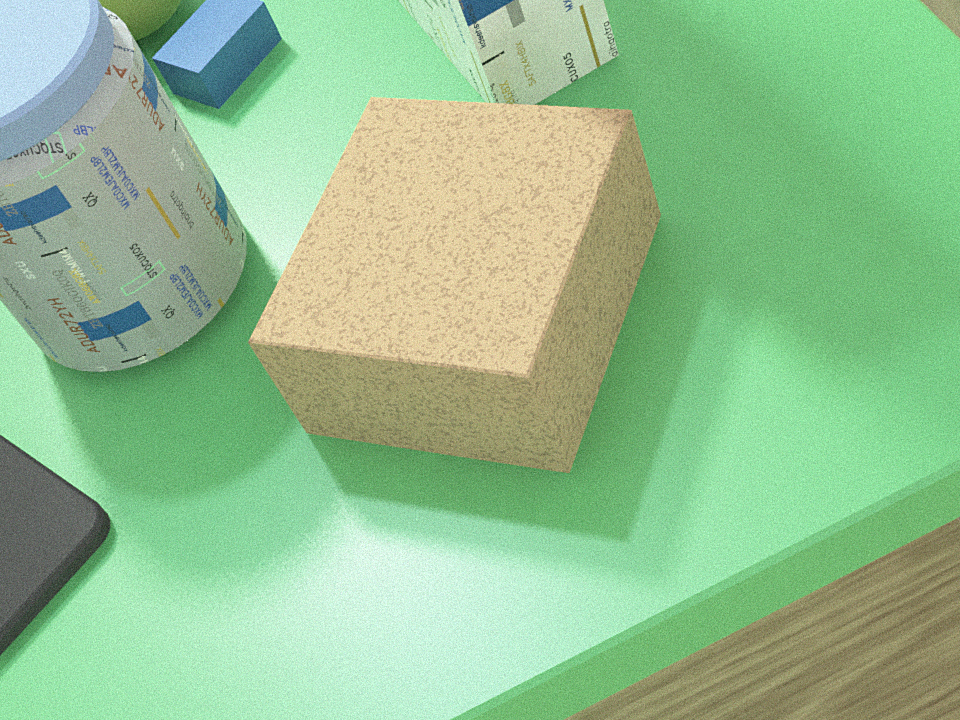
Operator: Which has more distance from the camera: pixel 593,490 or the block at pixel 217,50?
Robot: block at pixel 217,50
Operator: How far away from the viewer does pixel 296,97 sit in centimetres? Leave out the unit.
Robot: 64.2
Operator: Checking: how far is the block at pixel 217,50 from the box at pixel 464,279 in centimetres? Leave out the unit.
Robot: 21.4
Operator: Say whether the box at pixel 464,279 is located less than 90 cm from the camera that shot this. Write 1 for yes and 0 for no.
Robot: 1
